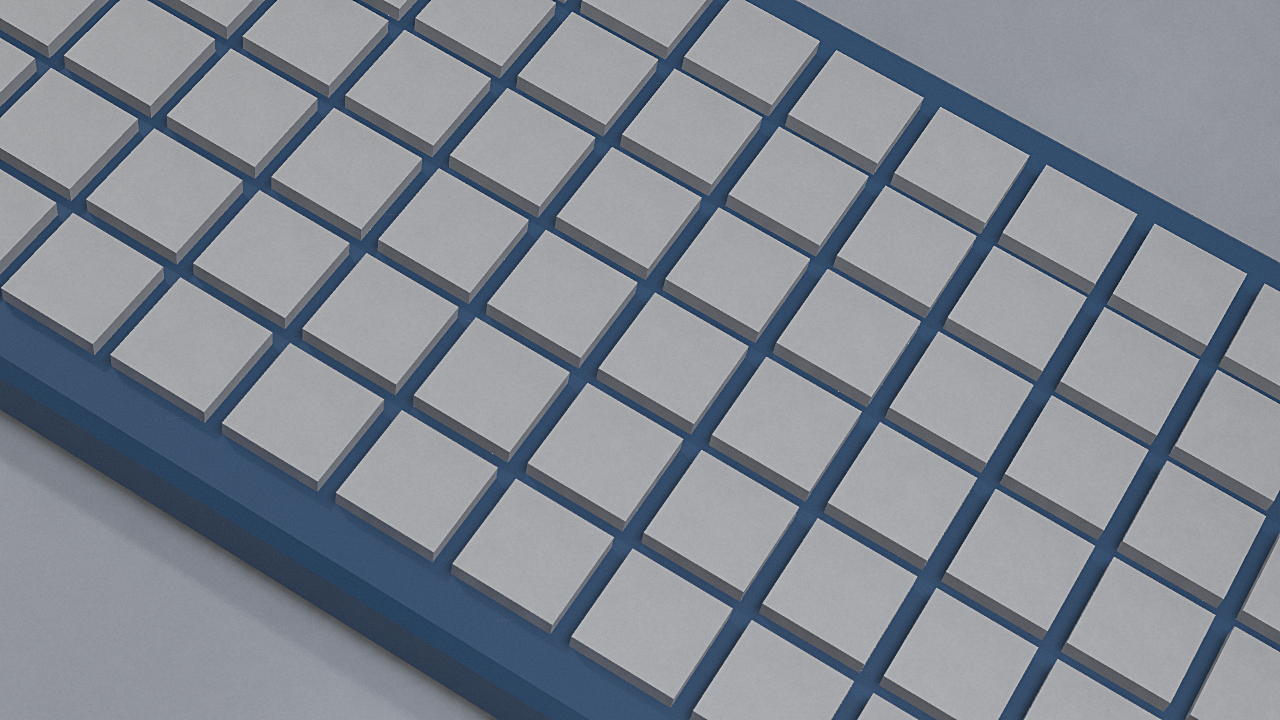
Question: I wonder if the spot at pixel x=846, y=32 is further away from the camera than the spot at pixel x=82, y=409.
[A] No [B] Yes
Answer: [B] Yes

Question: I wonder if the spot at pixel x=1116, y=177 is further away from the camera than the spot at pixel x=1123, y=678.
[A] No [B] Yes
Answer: [B] Yes

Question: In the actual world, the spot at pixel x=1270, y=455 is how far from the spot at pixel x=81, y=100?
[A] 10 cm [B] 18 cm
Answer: [B] 18 cm

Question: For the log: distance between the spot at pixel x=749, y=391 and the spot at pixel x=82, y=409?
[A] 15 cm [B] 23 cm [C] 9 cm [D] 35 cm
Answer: [C] 9 cm

